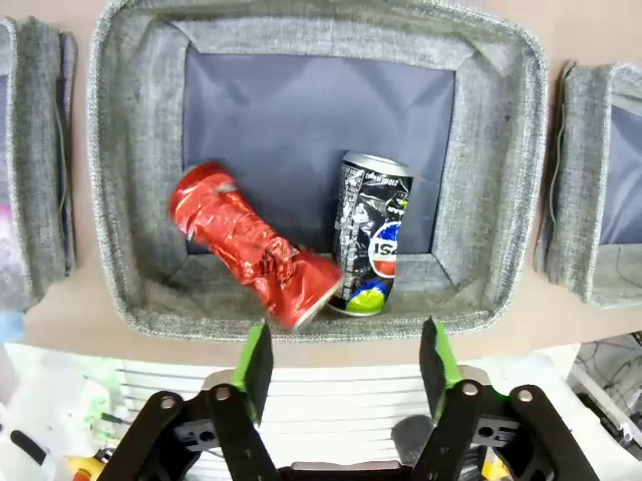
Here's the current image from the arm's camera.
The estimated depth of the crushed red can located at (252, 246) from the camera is 24.0 cm.
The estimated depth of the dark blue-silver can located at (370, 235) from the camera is 24.5 cm.
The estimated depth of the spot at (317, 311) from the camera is 25.2 cm.
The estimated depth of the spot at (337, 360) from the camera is 34.4 cm.
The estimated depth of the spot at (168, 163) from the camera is 25.2 cm.
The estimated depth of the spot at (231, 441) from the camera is 8.4 cm.
